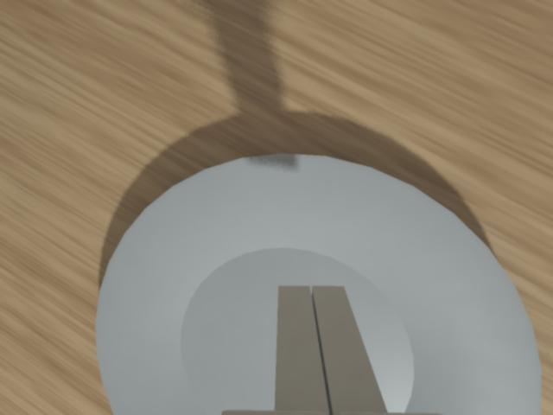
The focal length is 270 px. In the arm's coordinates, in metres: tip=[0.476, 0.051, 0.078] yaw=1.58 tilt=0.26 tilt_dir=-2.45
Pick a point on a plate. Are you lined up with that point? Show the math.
Plate: at (308, 231)
Spot straight below the gripper: (316, 258)
Gap right in the image ~ -0.005 m
Gap up in the image ~ 0.017 m
Image right, in the arm's axes = (cos(yaw), sin(yaw)) = (cos(1.58), sin(1.58)) = (-0.009, 1.000)
Image up, in the arm's axes = (-sin(yaw), cos(yaw)) = (-1.000, -0.009)
Move = gap right * image right + gap up * image up = -0.005 * (-0.009, 1.000) + 0.017 * (-1.000, -0.009) = (-0.017, -0.005) m
Goal = tip + move = (0.476, 0.051) + (-0.017, -0.005) = (0.459, 0.046) m
Length of the move = sqrt((-0.017)**2 + (-0.005)**2) = 0.018 m
Lined up (within 0.02 m)? 0.018 < 0.02, so yes
